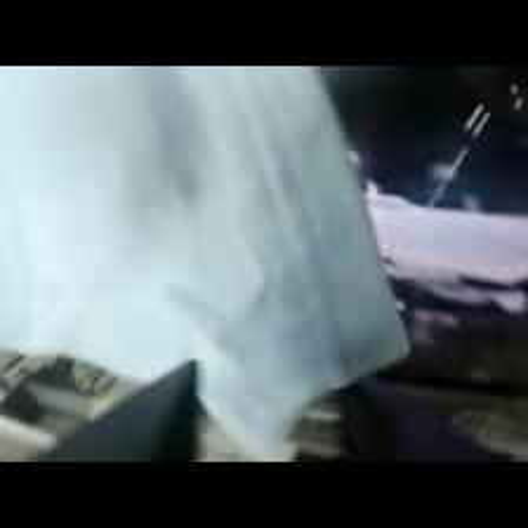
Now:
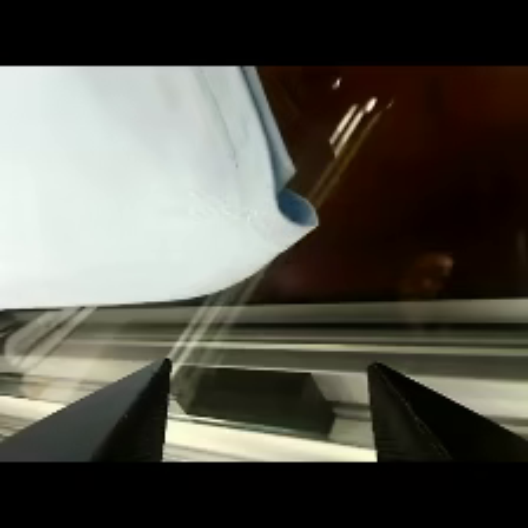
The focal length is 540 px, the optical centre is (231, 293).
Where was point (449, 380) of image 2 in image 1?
out of view
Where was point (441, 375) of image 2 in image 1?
out of view
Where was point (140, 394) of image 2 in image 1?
on the gripper
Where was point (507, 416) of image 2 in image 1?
out of view
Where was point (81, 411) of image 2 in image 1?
on the gripper
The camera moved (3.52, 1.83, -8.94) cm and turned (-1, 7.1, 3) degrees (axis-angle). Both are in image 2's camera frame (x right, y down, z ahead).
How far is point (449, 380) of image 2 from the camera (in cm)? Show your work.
Same point in image 1: out of view, so can't triangulate
Depth by eye ≈ 26.4 cm
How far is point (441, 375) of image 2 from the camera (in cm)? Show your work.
Same point in image 1: out of view, so can't triangulate
Depth by eye ≈ 26.6 cm
